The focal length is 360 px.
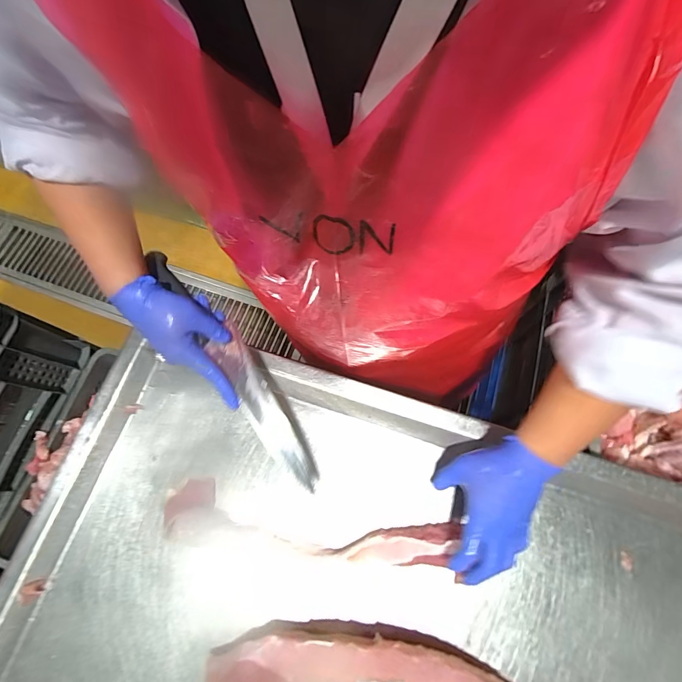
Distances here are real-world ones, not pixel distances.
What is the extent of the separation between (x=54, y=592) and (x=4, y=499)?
1.719ft

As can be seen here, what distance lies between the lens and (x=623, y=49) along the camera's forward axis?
14.4 cm

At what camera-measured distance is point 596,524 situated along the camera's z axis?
46.9cm

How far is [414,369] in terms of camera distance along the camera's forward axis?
0.616 m

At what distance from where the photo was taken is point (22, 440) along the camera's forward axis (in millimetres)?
824

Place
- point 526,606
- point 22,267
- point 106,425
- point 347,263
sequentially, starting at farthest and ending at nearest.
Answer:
1. point 22,267
2. point 106,425
3. point 526,606
4. point 347,263

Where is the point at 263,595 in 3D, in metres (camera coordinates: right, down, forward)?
(-0.099, 0.324, 0.463)

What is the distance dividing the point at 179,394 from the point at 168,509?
156mm

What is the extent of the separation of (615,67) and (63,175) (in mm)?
429

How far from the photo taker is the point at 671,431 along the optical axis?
2.058 ft

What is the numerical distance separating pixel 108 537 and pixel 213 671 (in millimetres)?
213

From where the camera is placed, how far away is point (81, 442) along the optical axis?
19.58 inches

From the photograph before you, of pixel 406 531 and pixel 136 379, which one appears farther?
pixel 136 379

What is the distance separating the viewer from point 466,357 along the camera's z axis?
575 mm

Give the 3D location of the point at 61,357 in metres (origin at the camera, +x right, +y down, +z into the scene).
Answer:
(-0.666, 0.040, 0.866)

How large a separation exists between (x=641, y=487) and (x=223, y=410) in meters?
0.568

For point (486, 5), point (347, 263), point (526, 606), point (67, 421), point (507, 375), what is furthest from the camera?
point (507, 375)

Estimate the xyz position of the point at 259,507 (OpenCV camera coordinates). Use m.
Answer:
(-0.112, 0.227, 0.495)

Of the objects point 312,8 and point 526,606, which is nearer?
point 312,8

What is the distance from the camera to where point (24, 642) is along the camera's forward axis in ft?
1.471

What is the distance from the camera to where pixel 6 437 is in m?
0.788

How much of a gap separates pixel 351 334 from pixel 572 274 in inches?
9.23

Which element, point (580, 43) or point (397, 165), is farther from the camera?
point (397, 165)
